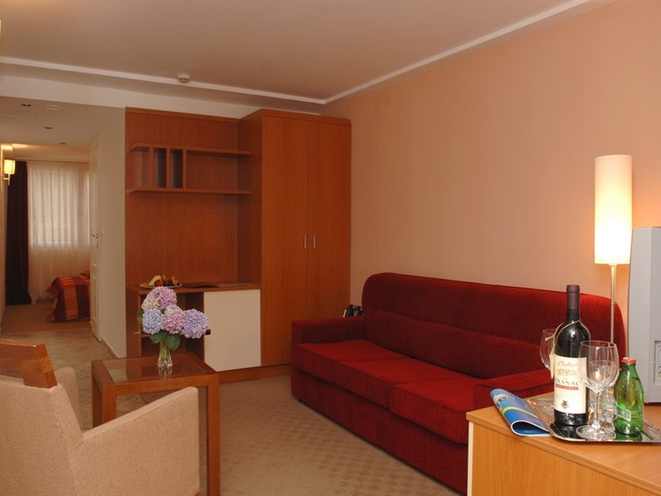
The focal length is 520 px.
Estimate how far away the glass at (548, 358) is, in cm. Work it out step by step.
Opposite edges: (554, 328), (552, 381)
True size ≈ 13.1 cm
Size in the image = sqrt((554 - 552)^2 + (381 - 328)^2) = 53 px
Distance = focal length * true size / size in the image = 520 * 13.1 / 53 = 128.5 cm
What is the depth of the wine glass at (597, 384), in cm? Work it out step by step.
Opposite edges: (601, 341), (595, 440)
True size ≈ 22.0 cm
Size in the image = sqrt((601 - 595)^2 + (440 - 341)^2) = 99 px
Distance = focal length * true size / size in the image = 520 * 22.0 / 99 = 115.6 cm
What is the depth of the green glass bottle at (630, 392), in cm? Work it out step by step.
Opposite edges: (628, 357), (628, 437)
True size ≈ 17.7 cm
Size in the image = 437 - 357 = 80 px
Distance = focal length * true size / size in the image = 520 * 17.7 / 80 = 115.0 cm
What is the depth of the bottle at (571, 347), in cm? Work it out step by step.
Opposite edges: (574, 284), (567, 426)
True size ≈ 33.3 cm
Size in the image = sqrt((574 - 567)^2 + (426 - 284)^2) = 142 px
Distance = focal length * true size / size in the image = 520 * 33.3 / 142 = 121.9 cm
